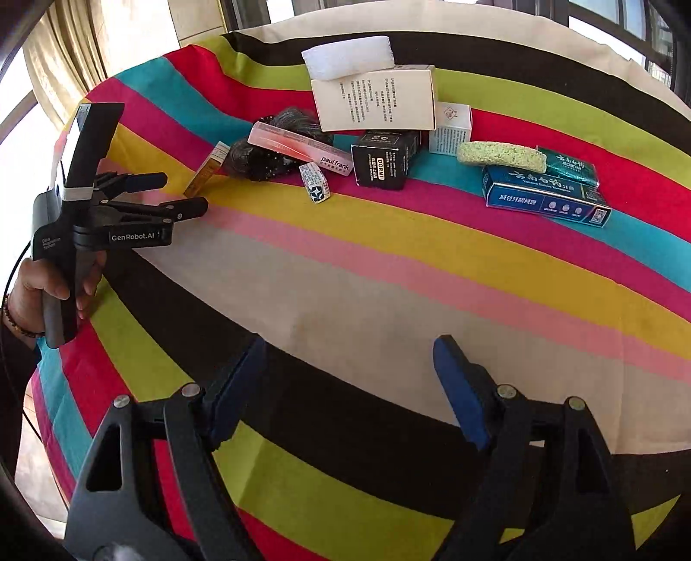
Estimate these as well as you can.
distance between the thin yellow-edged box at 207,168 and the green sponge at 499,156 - 25 cm
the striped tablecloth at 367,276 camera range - 15 cm
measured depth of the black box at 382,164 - 18 cm
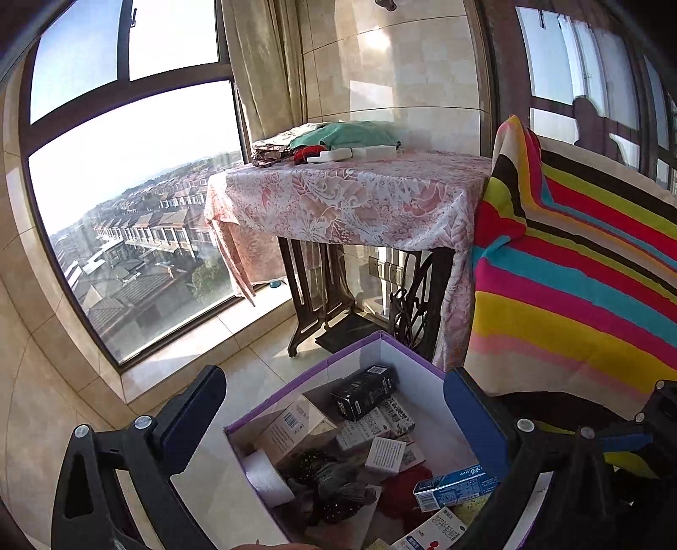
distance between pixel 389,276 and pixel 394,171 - 66 cm
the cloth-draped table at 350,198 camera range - 37 cm
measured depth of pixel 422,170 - 34 cm
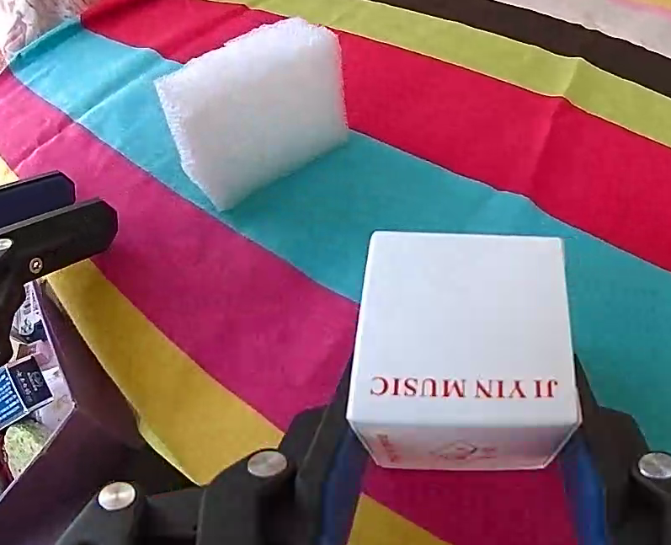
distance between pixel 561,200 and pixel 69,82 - 27 cm
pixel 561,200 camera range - 16 cm
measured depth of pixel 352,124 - 20 cm
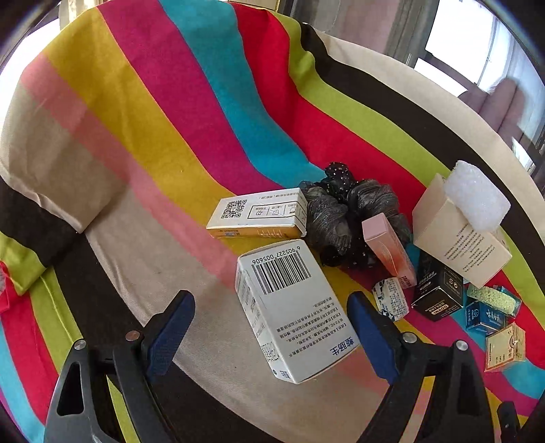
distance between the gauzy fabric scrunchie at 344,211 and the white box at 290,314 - 8 cm
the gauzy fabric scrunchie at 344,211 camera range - 13 cm
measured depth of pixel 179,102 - 11 cm
